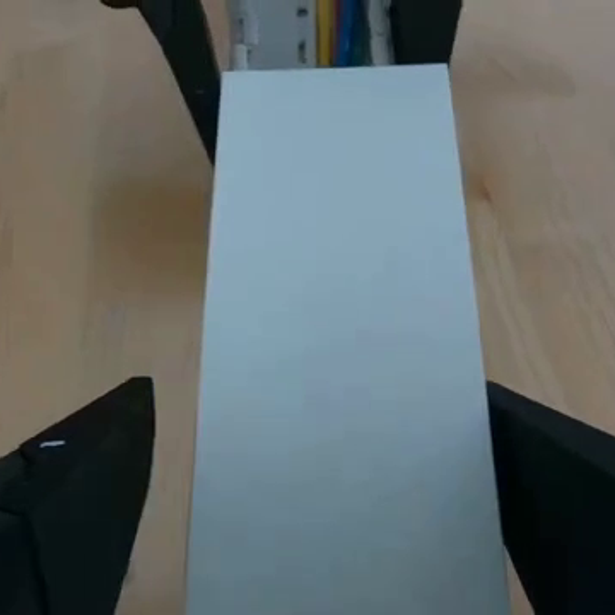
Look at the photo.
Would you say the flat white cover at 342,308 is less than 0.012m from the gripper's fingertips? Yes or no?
No
